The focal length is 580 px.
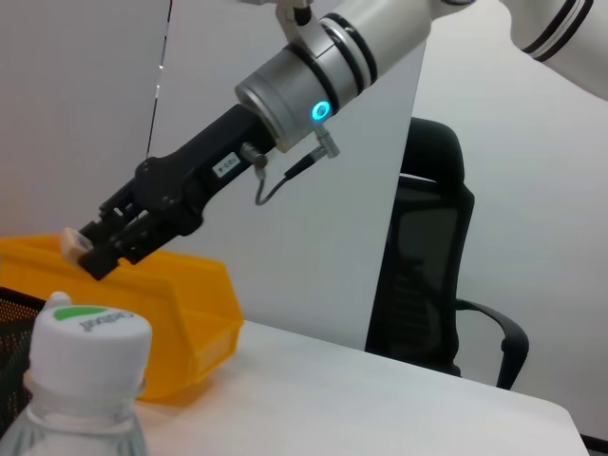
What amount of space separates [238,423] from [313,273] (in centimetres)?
38.1

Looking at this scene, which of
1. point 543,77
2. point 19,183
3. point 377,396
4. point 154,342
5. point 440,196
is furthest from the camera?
point 543,77

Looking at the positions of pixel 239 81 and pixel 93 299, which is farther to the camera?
pixel 239 81

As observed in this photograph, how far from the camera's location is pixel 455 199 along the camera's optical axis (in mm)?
1896

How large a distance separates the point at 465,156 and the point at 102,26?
1.900 m

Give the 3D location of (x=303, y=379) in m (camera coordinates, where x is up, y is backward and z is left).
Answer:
(-0.172, -0.669, -0.007)

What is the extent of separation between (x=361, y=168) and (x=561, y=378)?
2042 mm

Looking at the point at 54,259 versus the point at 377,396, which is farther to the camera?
the point at 377,396

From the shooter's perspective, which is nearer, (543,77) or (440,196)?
(440,196)

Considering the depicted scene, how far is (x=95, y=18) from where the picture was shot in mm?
815

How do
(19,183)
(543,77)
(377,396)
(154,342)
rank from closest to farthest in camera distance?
(154,342), (377,396), (19,183), (543,77)

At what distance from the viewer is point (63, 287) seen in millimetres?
528

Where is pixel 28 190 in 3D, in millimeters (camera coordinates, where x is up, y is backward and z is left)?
(56, -817, 375)

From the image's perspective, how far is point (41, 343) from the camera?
0.156m

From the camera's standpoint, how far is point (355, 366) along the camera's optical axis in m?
0.759

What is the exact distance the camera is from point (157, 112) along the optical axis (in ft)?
2.968

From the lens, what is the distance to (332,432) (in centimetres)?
54.5

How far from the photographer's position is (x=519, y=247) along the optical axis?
7.992ft

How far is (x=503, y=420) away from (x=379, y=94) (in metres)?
0.471

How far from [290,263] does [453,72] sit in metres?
1.815

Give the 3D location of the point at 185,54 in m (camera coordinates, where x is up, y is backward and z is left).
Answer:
(0.270, -0.891, 0.171)

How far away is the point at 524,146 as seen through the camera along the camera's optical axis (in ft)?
7.860

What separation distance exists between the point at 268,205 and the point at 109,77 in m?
0.292
